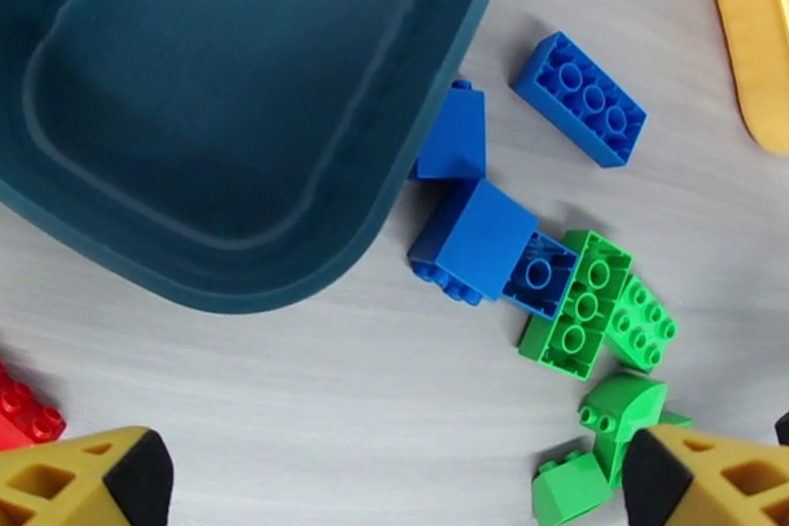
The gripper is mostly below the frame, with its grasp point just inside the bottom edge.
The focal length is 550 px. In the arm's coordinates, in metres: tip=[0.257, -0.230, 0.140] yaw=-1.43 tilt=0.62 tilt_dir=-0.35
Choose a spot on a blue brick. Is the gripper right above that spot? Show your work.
Blue brick: at (562, 84)
Spot straight below the gripper: (279, 349)
Offset right in the picture: about 0.120 m
Offset up in the picture: about 0.114 m
Picture right, in the arm's axes = (cos(yaw), sin(yaw)) = (cos(-1.43), sin(-1.43)) = (0.140, -0.990)
Picture up, in the arm's axes = (-sin(yaw), cos(yaw)) = (0.990, 0.140)
Move = offset right * picture right + offset up * picture up = 0.120 * (0.140, -0.990) + 0.114 * (0.990, 0.140) = (0.130, -0.103) m
New position = tip + move = (0.257, -0.230) + (0.130, -0.103) = (0.387, -0.333) m
Distance to move = sqrt(0.130^2 + (-0.103)^2) = 0.166 m
Lined up (within 0.02 m)? 0.166 >= 0.02, so no
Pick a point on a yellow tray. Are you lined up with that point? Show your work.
Yellow tray: at (775, 18)
Spot straight below the gripper: (279, 349)
Offset right in the picture: about 0.270 m
Offset up in the picture: about 0.174 m
Picture right, in the arm's axes = (cos(yaw), sin(yaw)) = (cos(-1.43), sin(-1.43)) = (0.140, -0.990)
Picture up, in the arm's axes = (-sin(yaw), cos(yaw)) = (0.990, 0.140)
Move = offset right * picture right + offset up * picture up = 0.270 * (0.140, -0.990) + 0.174 * (0.990, 0.140) = (0.210, -0.243) m
New position = tip + move = (0.257, -0.230) + (0.210, -0.243) = (0.467, -0.473) m
Distance to move = sqrt(0.210^2 + (-0.243)^2) = 0.321 m
Lined up (within 0.02 m)? 0.321 >= 0.02, so no
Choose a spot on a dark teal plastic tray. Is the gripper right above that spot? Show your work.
Dark teal plastic tray: at (206, 38)
Spot straight below the gripper: (279, 349)
Offset right in the picture: about -0.034 m
Offset up in the picture: about 0.127 m
Picture right, in the arm's axes = (cos(yaw), sin(yaw)) = (cos(-1.43), sin(-1.43)) = (0.140, -0.990)
Picture up, in the arm's axes = (-sin(yaw), cos(yaw)) = (0.990, 0.140)
Move = offset right * picture right + offset up * picture up = -0.034 * (0.140, -0.990) + 0.127 * (0.990, 0.140) = (0.121, 0.051) m
New position = tip + move = (0.257, -0.230) + (0.121, 0.051) = (0.378, -0.179) m
Distance to move = sqrt(0.121^2 + 0.051^2) = 0.131 m
Lined up (within 0.02 m)? 0.131 >= 0.02, so no
